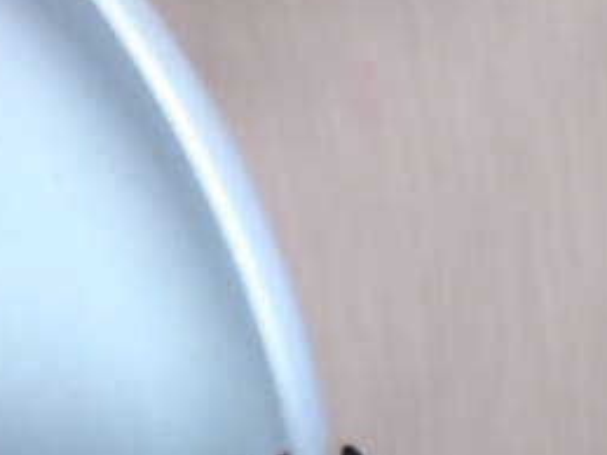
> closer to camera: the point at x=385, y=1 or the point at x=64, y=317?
The point at x=64, y=317.
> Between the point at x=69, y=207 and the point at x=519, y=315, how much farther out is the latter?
0.231 m.
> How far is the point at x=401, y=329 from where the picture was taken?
0.382 m.
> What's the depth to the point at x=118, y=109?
0.139 m.
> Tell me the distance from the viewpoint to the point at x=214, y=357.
0.140 m.
